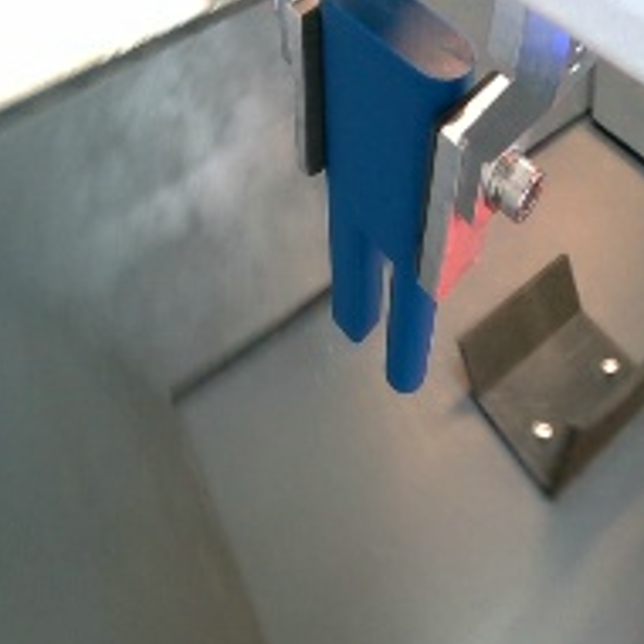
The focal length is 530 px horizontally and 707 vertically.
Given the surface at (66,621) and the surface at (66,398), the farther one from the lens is the surface at (66,398).
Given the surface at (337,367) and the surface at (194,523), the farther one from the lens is the surface at (337,367).
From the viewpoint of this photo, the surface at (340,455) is 16 in away.
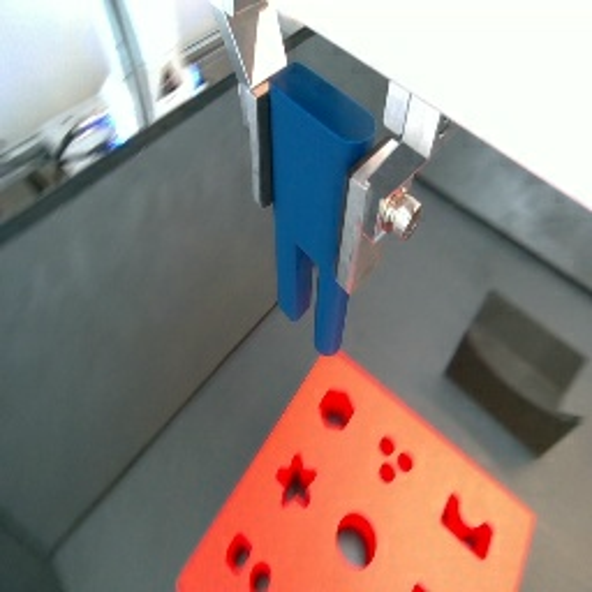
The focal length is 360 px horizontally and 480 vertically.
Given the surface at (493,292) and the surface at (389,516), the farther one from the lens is the surface at (493,292).
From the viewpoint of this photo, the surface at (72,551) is 14 in away.
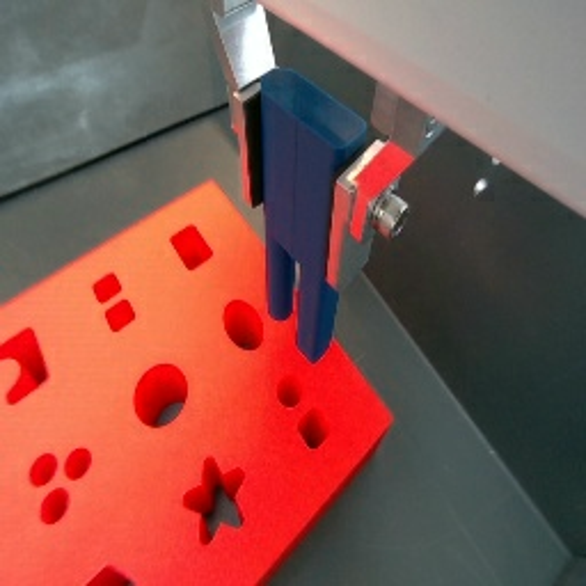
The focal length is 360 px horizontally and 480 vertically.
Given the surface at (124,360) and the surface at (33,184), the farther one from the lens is the surface at (33,184).
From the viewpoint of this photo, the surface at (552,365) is 9 in away.
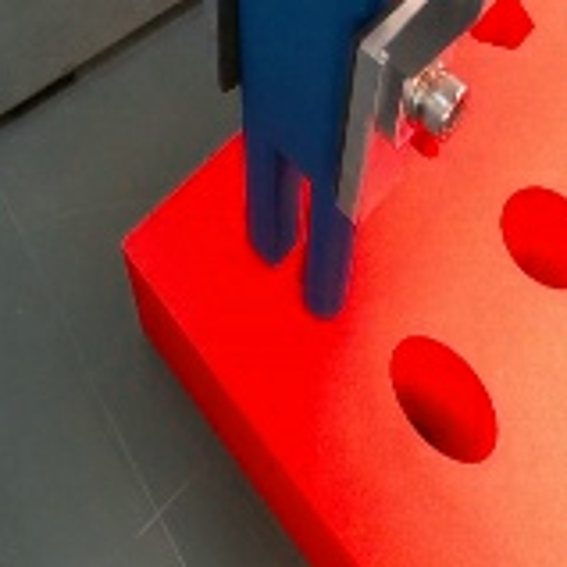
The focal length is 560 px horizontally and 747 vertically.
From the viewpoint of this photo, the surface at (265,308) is 8 in away.
